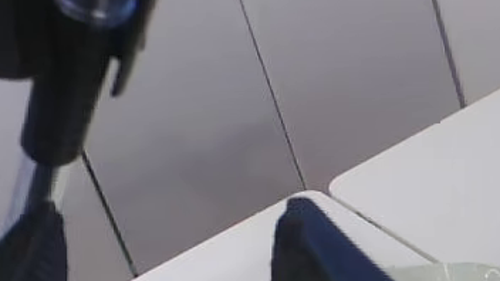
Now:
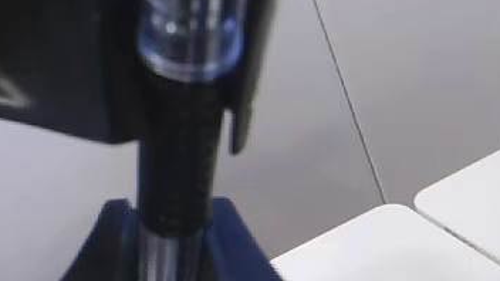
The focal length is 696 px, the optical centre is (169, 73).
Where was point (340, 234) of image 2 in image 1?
[260, 220]
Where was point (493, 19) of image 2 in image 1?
[406, 12]
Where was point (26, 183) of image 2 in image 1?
out of view
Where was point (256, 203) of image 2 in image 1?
[183, 193]
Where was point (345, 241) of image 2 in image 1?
[265, 226]
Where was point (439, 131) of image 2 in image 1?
[357, 119]
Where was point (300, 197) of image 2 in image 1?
[226, 186]
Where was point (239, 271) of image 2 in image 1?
on the gripper
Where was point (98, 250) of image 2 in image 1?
on the gripper
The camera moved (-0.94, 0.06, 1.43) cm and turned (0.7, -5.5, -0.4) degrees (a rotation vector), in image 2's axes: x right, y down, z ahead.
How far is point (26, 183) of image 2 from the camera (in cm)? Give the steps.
In image 1: out of view, so can't triangulate
Depth by eye ≈ 127.6 cm
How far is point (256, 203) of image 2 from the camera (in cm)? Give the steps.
In image 1: (183, 193)
Lens distortion: small
Corrected for the turn = (183, 193) rotated by (-0.7, 5.5, 0.4) degrees = (249, 203)
Shift in x = 249 - 256 = -7 px, too small to triangulate
Depth by eye ≈ 140.8 cm
